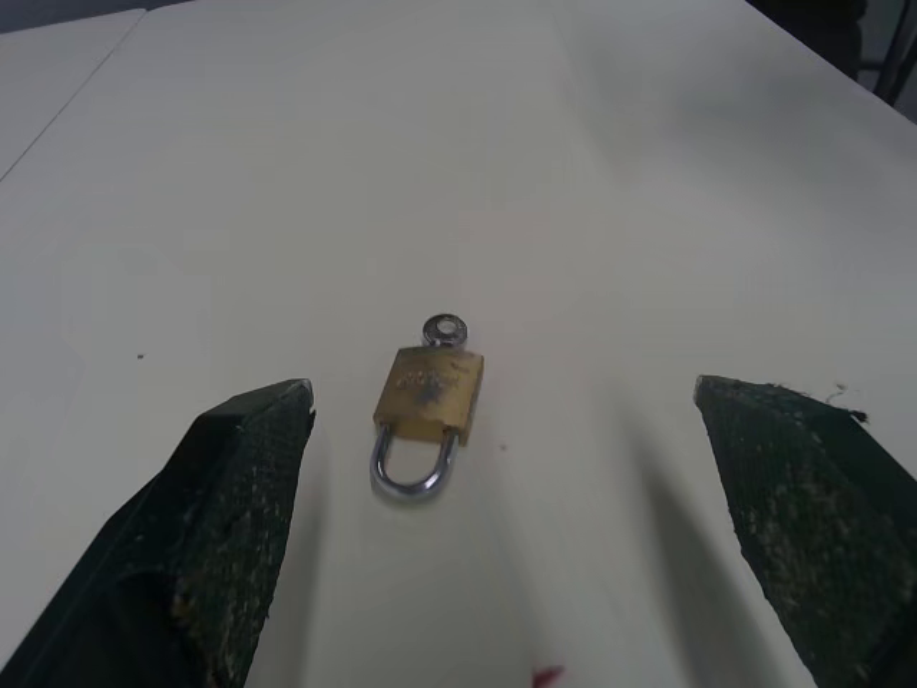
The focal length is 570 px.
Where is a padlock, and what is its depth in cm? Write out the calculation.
Location: (427, 400)
Endpoints: (382, 393), (471, 422)
Span in pixels = sqrt((471 - 382)**2 + (422 - 393)**2) = 94 px
Actual span ~ 2.4 cm
Depth = focal length * actual span / span in pixels = 570 * 2.4 / 94 = 14.6 cm
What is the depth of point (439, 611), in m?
0.111
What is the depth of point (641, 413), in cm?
13.5
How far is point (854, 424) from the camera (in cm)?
7.1
